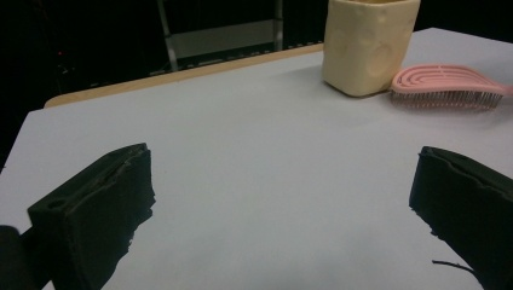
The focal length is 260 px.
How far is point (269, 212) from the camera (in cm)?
20.0
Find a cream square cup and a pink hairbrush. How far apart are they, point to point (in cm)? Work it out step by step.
Cream square cup: pixel (369, 24), depth ≈ 28.4 cm
Pink hairbrush: pixel (430, 86), depth ≈ 29.0 cm
Gap in the image plane ≈ 9.6 cm
Depth gap = 29.0 - 28.4 = 0.6 cm
Straight-line distance = √(gap in the image plane² + depth gap²) = √(9.6² + 0.6²) = 9.6 cm
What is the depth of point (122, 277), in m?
0.163
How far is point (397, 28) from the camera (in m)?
0.295
